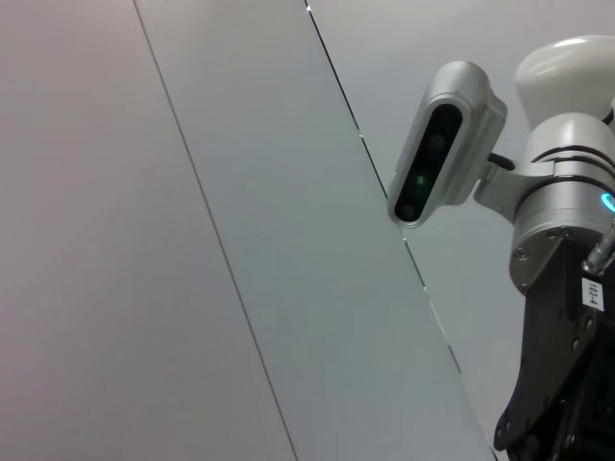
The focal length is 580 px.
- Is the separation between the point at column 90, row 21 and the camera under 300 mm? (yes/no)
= No.
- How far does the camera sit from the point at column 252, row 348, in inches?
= 23.7
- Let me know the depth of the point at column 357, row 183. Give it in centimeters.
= 90.6
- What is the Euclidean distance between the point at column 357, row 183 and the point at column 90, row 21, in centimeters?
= 44.8
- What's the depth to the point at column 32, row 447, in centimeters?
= 40.8
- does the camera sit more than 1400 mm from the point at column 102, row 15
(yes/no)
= No.
